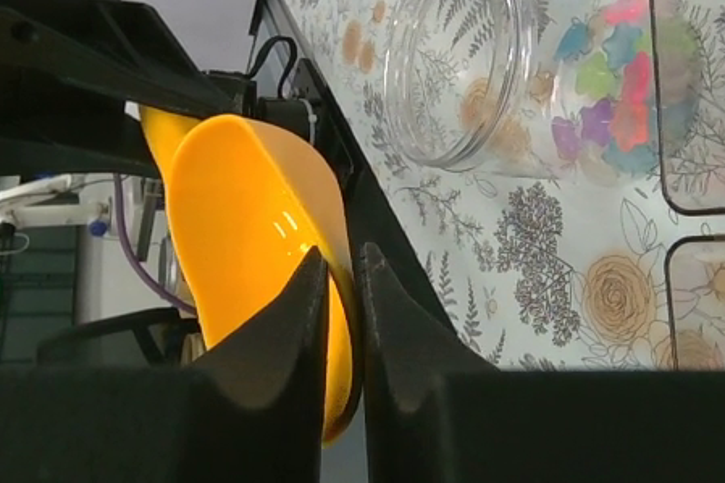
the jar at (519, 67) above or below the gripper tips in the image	above
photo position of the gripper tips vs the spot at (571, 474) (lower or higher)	higher
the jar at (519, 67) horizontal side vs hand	right
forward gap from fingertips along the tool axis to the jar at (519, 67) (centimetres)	7.7
